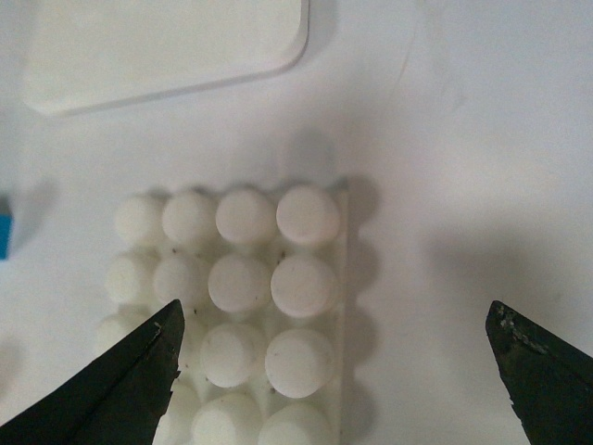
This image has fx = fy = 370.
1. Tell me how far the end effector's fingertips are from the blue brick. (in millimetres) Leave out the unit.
267
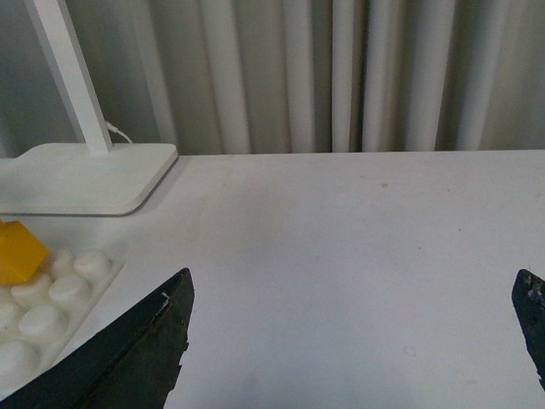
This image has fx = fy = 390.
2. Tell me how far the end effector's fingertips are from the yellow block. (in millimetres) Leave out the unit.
304
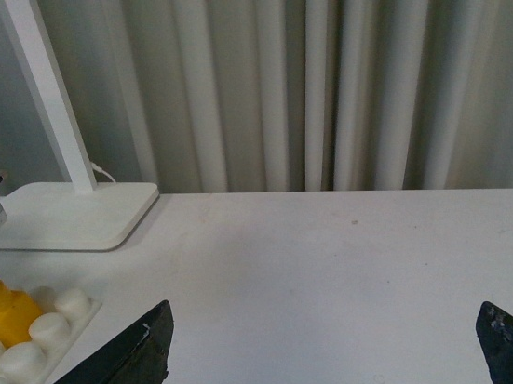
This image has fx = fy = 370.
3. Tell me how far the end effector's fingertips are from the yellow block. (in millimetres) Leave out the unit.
304
